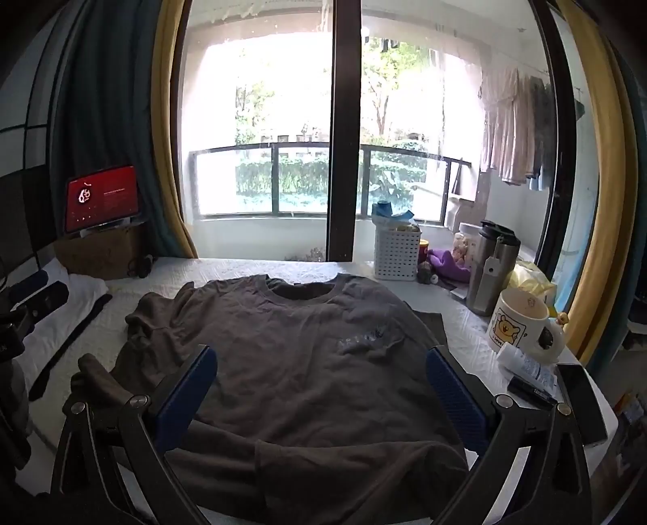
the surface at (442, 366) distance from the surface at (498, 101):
1.717 metres
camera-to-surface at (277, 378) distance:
0.291 metres
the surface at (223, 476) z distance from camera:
0.159 metres
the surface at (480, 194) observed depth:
1.773 metres
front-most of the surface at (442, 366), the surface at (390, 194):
the surface at (442, 366)
